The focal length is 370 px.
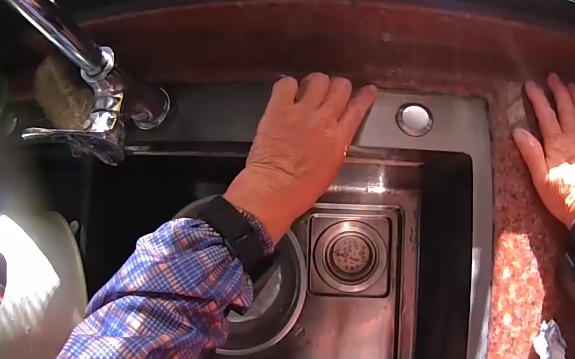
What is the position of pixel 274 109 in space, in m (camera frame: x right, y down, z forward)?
(-0.012, -0.060, 0.315)

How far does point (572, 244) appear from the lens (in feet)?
0.918

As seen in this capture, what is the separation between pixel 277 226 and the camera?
29.8cm

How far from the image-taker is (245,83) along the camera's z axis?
0.405 meters

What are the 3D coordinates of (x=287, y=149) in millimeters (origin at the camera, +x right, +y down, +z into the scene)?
(0, -25, 307)

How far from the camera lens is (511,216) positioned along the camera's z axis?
326 millimetres

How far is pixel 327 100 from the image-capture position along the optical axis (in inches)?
12.51

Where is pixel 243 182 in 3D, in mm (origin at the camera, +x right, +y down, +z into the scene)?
(-37, 2, 302)

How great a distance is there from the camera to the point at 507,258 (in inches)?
12.59

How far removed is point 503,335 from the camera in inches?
12.05

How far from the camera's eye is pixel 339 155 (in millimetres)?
318

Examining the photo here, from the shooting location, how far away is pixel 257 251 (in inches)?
11.08
